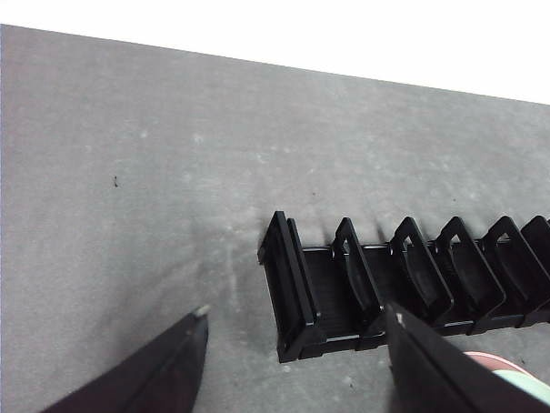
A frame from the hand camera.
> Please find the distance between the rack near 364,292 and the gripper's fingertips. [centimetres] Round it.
About 28 cm
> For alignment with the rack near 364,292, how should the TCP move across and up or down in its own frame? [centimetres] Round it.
6 cm to the right, 13 cm down
